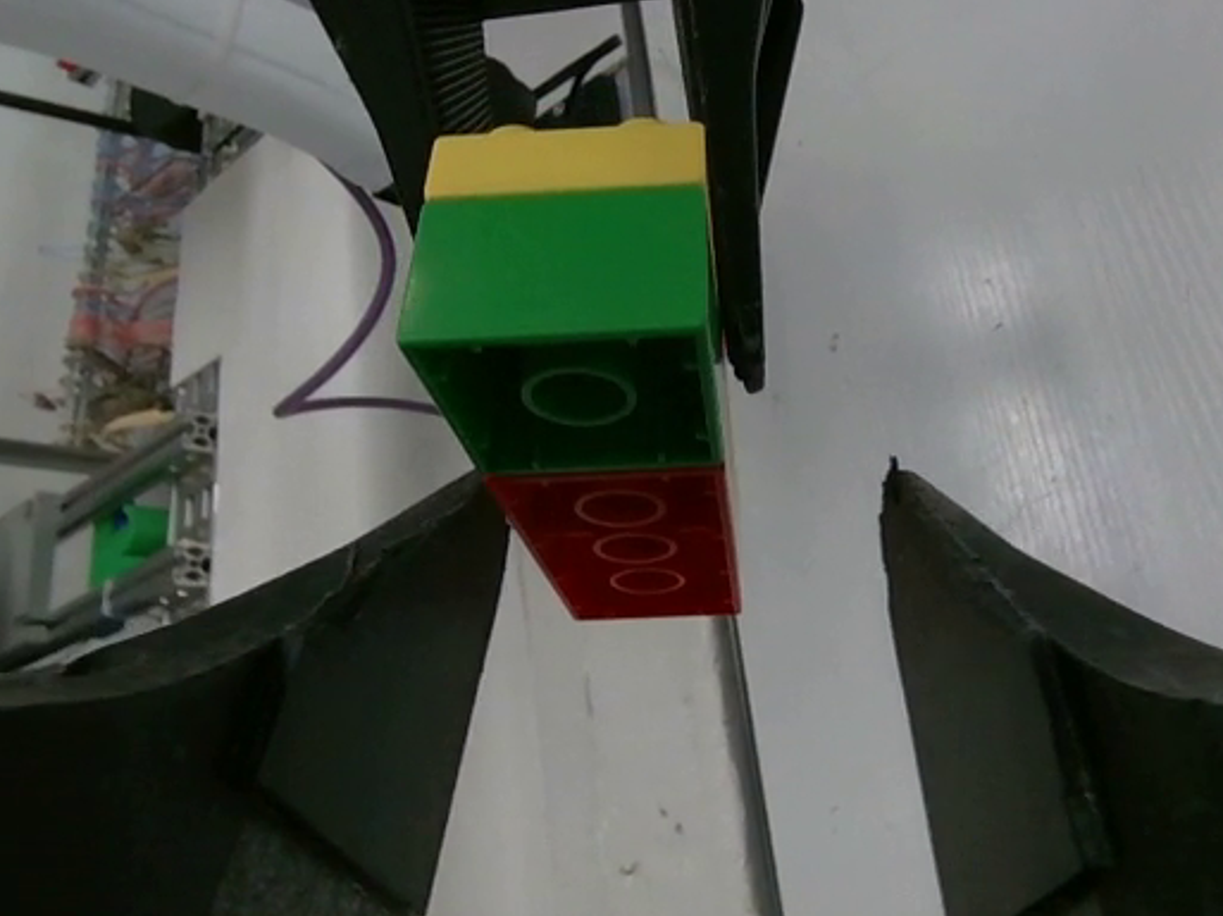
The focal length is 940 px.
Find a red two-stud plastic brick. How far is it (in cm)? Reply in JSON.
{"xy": [635, 545], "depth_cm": 14.6}
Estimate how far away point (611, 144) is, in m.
0.107
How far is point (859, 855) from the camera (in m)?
0.398
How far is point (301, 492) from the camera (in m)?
0.730
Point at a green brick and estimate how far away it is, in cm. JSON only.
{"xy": [559, 311], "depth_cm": 9.5}
